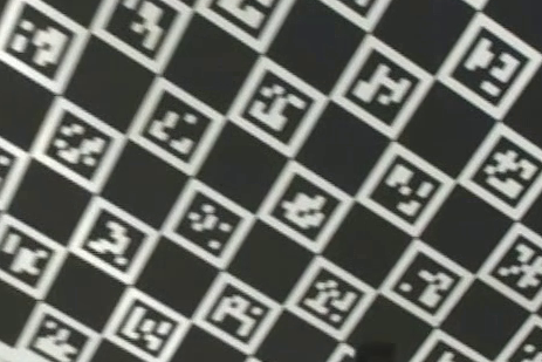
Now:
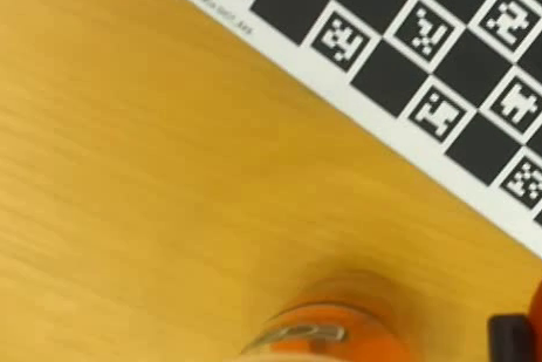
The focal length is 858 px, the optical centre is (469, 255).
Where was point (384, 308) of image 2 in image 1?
out of view
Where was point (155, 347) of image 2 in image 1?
out of view
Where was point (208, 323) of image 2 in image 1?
out of view
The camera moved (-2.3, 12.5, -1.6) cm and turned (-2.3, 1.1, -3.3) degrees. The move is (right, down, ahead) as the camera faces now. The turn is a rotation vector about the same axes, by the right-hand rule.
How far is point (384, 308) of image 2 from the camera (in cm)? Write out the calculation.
In image 1: out of view, so can't triangulate
Depth ≈ 33.2 cm
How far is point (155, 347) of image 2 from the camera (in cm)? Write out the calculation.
In image 1: out of view, so can't triangulate
Depth ≈ 34.1 cm
